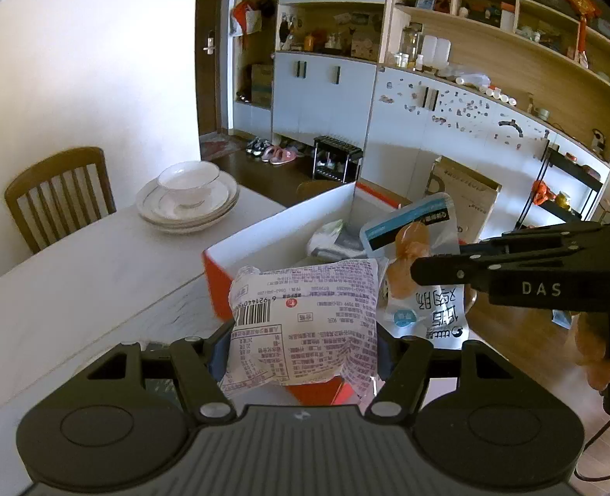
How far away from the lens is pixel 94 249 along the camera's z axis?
450 millimetres

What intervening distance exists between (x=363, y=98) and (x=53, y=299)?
81.59 inches

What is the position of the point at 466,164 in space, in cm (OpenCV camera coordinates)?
(101.4, -53.2, 158.8)

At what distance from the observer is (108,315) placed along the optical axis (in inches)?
13.86

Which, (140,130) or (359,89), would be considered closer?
(140,130)

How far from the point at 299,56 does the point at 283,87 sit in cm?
34.5

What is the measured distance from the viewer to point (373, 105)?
72.37 inches

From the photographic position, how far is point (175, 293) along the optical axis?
40.2 centimetres

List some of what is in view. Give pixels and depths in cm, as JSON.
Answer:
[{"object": "purple-printed packet", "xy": [304, 322], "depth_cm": 12.1}]

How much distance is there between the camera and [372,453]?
0.140 ft

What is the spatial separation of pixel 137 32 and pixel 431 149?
1763 millimetres

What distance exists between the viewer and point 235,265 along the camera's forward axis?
0.37 m

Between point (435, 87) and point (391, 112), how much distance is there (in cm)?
37.7

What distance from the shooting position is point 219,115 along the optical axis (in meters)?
2.91

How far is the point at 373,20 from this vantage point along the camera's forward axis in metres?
1.74

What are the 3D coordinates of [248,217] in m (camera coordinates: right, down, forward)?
(-0.109, -0.061, 0.562)

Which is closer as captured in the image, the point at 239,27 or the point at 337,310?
the point at 337,310

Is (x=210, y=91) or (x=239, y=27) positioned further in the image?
(x=210, y=91)
